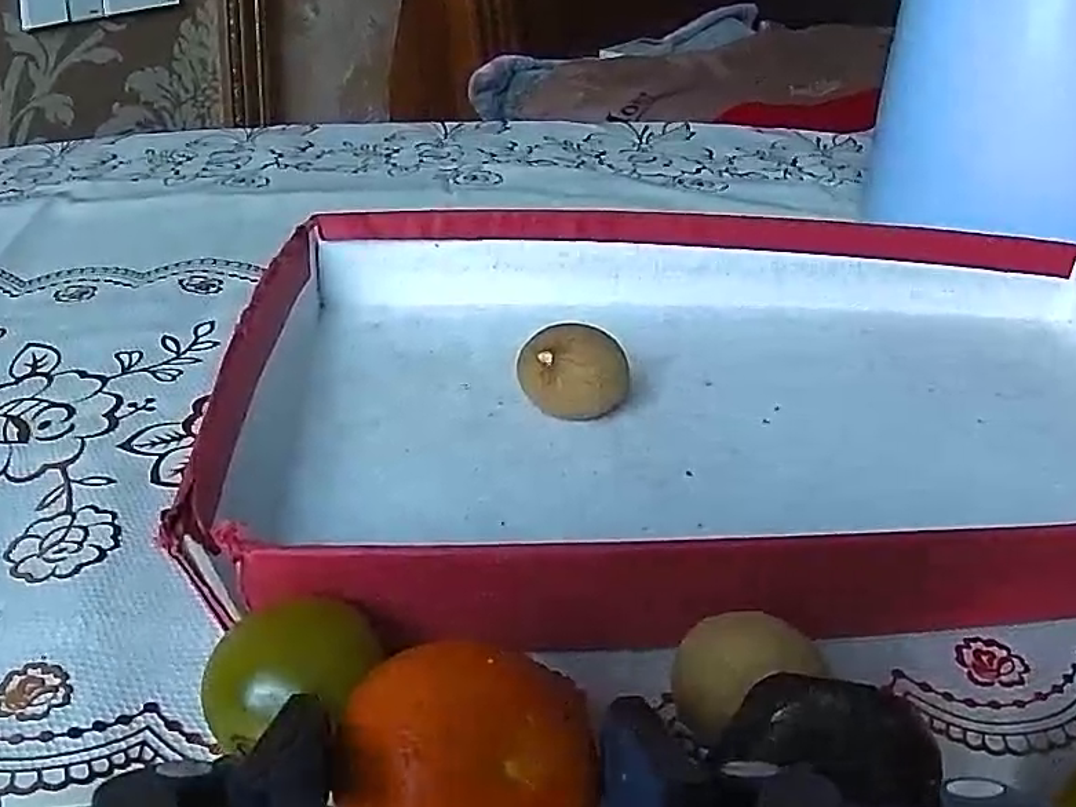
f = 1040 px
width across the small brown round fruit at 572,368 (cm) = 3.2
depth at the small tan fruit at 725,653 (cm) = 18.6
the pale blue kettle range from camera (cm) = 36.3
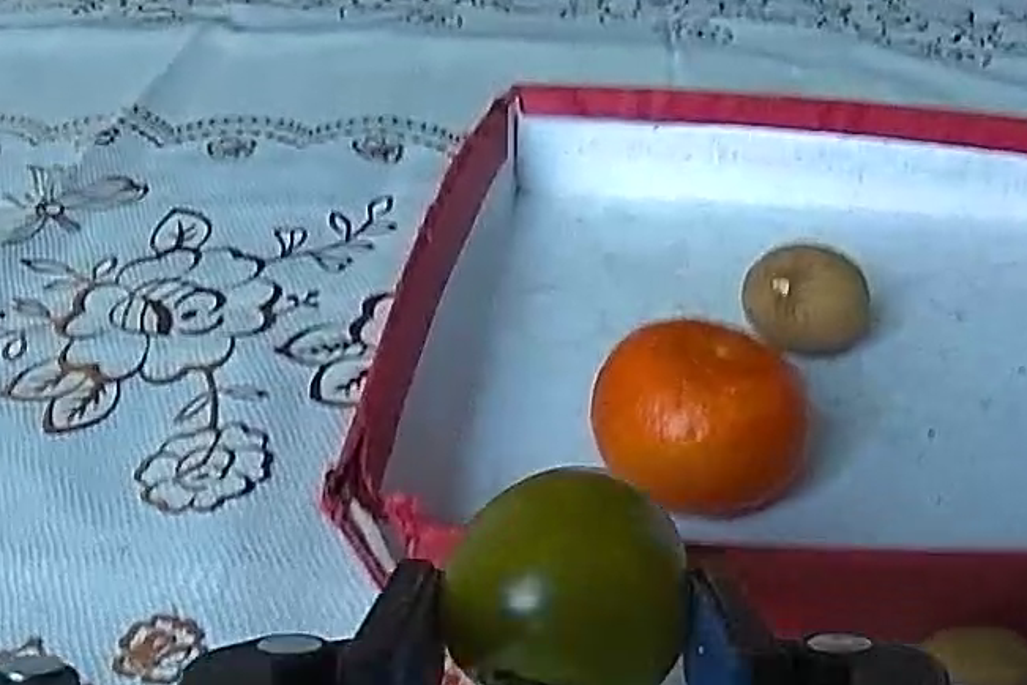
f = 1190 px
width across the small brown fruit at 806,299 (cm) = 3.2
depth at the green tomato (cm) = 14.3
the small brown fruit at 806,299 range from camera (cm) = 28.4
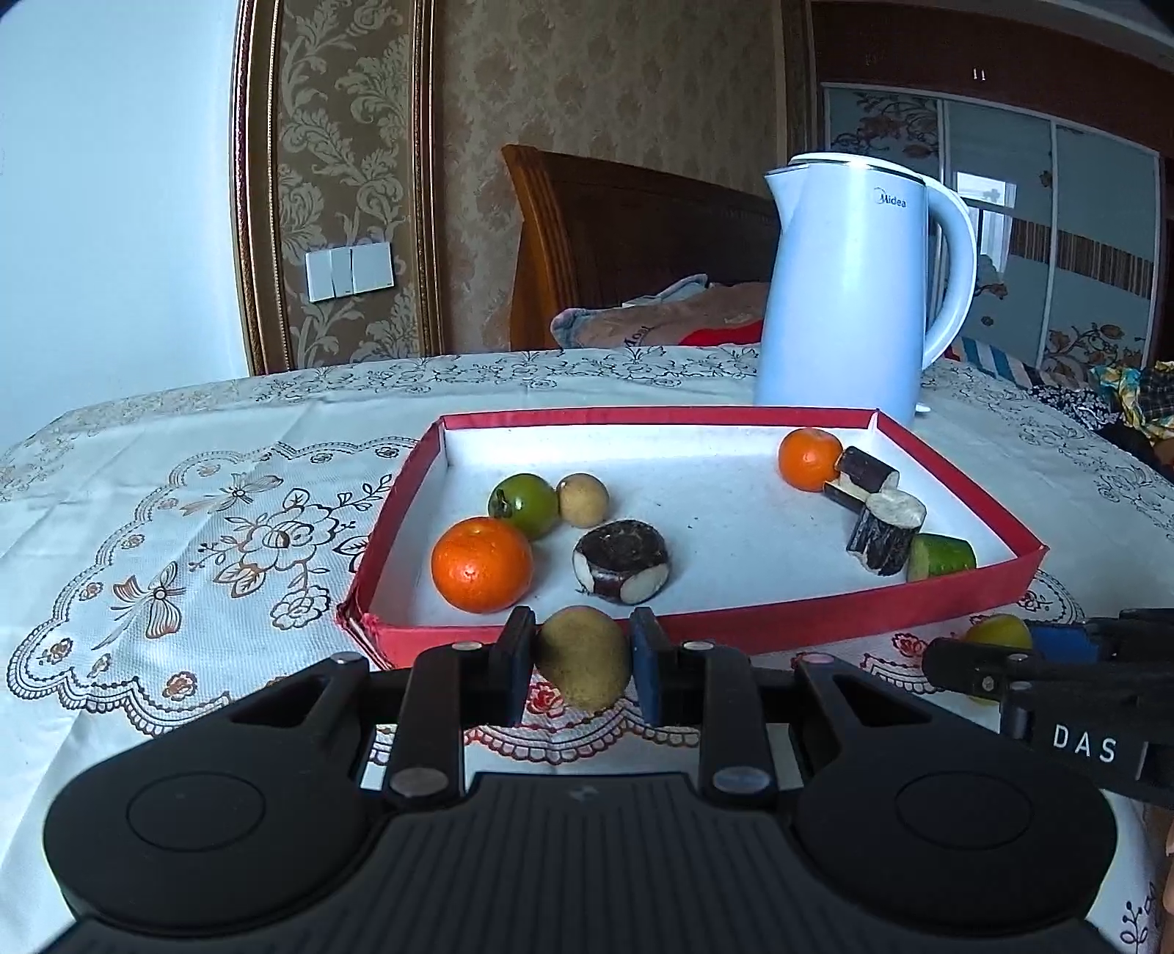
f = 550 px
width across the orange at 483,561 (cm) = 4.3
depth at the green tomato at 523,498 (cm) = 26.8
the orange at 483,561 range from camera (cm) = 21.7
